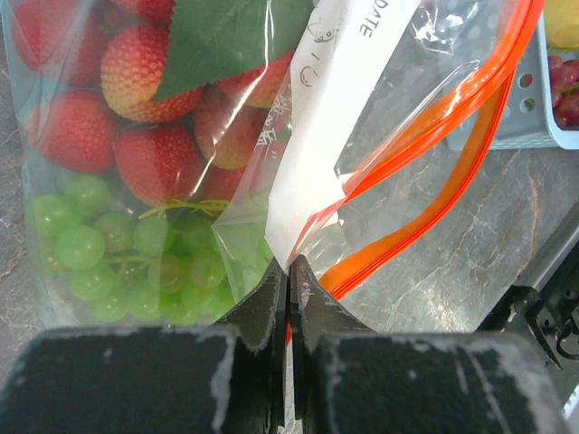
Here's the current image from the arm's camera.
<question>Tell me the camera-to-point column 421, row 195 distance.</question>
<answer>26.9 cm</answer>
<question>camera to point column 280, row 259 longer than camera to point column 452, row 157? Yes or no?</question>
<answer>no</answer>
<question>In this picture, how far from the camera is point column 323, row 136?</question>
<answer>10.8 cm</answer>
